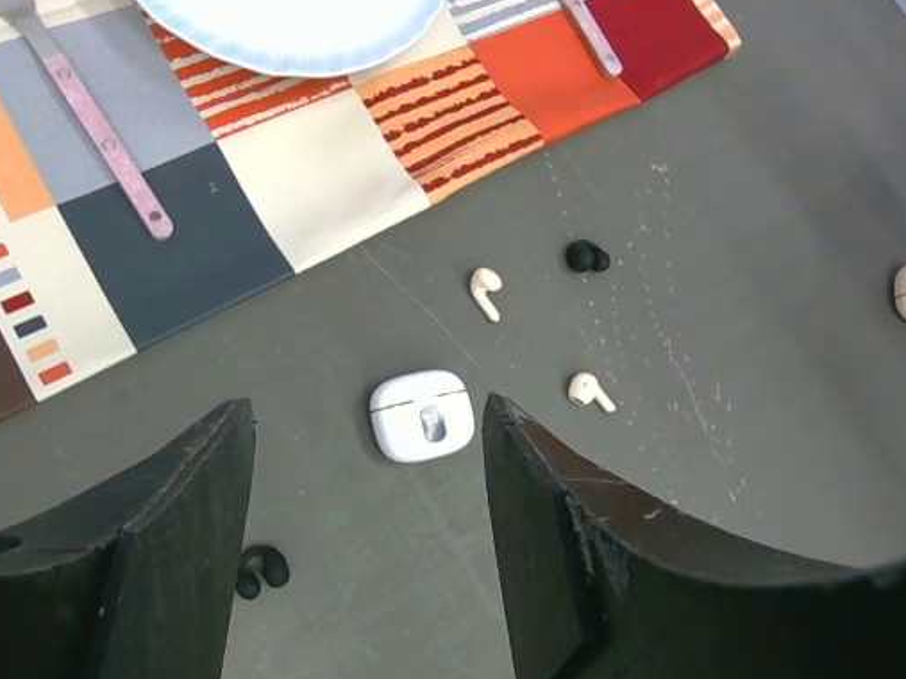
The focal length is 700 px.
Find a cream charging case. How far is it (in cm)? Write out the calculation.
Position in the image: (420, 410)
Endpoints: (374, 428), (470, 404)
Apparent span = √((470 − 374)² + (428 − 404)²) = 99 px
Real span ≈ 5.2 cm
Distance = focal length × real span ÷ apparent span = 700 × 5.2 ÷ 99 = 36.8 cm
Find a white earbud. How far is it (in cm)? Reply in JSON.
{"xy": [485, 281], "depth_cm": 40.1}
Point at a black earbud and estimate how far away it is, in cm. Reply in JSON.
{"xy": [263, 558], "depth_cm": 33.4}
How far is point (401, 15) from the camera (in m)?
0.41
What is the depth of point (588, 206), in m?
0.45
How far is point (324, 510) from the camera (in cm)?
35.4
